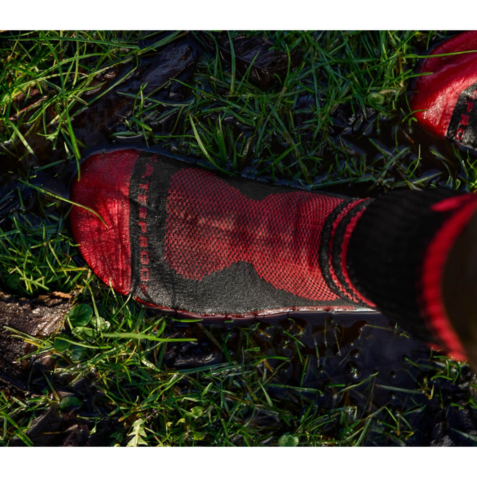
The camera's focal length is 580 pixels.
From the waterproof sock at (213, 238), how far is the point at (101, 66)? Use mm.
About 135 mm.
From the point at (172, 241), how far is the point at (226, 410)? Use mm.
About 117 mm.
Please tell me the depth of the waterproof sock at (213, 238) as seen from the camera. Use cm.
About 36.3 cm.
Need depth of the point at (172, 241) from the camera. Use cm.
About 36.4 cm.
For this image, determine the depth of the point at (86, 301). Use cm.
About 37.8 cm.
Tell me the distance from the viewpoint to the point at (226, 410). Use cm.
About 38.0 cm.
